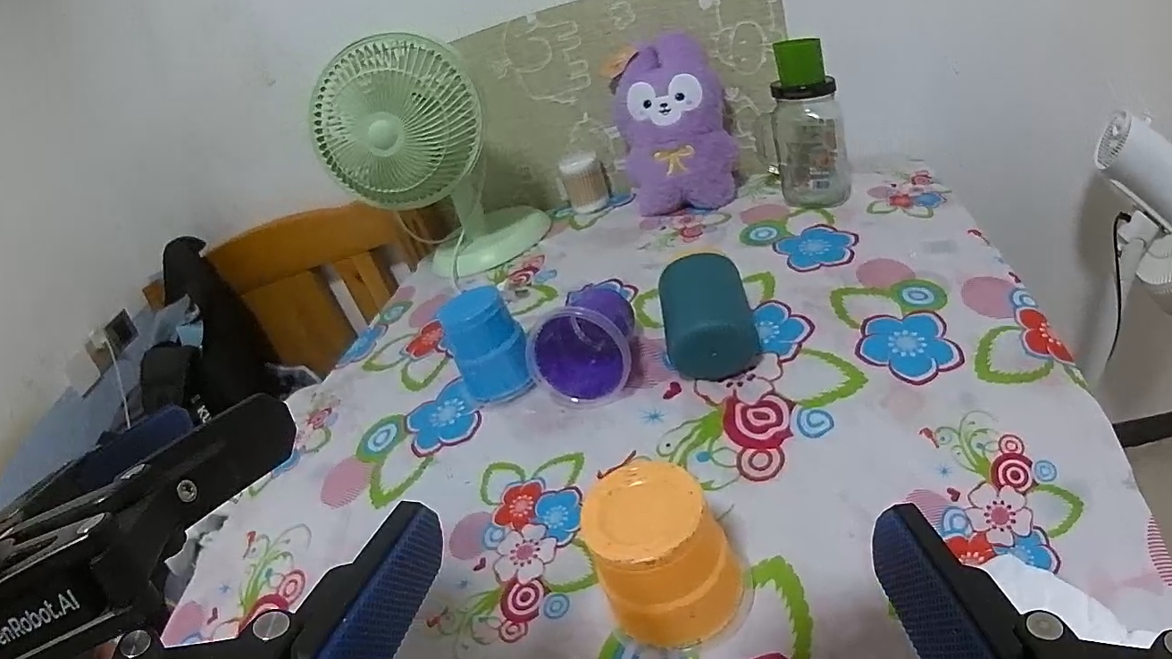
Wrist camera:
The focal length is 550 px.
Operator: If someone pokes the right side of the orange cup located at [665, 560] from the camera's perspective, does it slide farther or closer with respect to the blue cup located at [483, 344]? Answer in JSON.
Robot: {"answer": "closer"}
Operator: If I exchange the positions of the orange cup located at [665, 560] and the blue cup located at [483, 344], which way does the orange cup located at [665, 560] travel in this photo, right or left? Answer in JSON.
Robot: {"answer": "left"}
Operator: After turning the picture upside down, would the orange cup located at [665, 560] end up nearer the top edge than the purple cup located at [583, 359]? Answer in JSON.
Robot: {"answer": "yes"}
